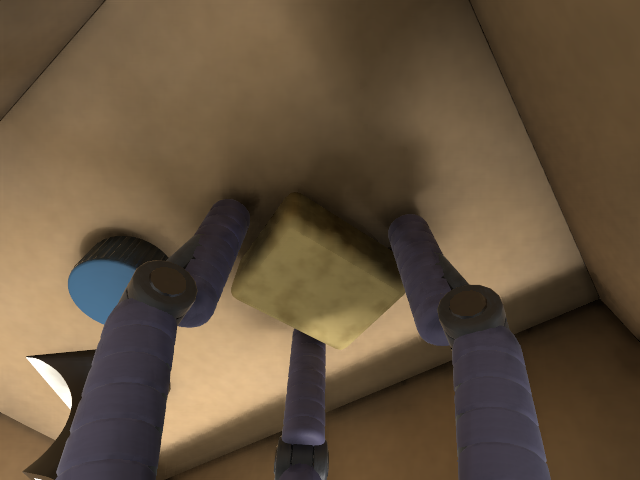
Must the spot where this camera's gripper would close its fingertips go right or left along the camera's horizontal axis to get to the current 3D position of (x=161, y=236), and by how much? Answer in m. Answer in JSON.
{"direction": "left", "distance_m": 0.058}

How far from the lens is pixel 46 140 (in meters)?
0.120

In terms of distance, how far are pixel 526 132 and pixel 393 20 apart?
0.054 meters

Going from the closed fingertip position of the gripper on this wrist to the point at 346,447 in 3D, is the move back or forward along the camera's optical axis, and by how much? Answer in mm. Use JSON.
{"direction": "forward", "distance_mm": 46}

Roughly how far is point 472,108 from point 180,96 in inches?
3.48

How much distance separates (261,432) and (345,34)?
200 millimetres

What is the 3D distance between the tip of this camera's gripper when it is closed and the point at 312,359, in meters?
0.031

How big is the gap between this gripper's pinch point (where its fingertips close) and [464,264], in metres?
0.060

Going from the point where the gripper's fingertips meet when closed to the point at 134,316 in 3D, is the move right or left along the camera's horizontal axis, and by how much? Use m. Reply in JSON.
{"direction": "left", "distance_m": 0.034}

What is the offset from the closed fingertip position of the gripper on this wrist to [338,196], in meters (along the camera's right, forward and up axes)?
(0.008, 0.000, 0.030)

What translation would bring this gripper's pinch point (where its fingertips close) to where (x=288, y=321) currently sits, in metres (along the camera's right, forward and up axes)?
(-0.009, 0.002, -0.014)

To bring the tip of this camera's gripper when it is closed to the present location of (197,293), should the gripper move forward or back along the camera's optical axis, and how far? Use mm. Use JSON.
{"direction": "back", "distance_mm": 44}

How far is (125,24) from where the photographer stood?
10.2 centimetres

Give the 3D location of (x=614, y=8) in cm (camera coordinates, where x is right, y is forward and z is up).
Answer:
(4.0, 5.0, 3.1)

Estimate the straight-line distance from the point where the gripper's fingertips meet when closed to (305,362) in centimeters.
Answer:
3.1

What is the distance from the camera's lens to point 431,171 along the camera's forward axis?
0.123 meters

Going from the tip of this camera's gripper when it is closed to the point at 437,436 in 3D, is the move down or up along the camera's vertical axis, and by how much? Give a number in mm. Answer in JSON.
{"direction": "down", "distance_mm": 66}

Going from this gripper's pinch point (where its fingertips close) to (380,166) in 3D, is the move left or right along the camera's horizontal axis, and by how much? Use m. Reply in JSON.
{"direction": "right", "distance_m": 0.022}

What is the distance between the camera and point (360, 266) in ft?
0.387

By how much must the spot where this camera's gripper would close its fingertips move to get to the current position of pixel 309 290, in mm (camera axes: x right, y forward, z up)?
(-2, -6, -2)
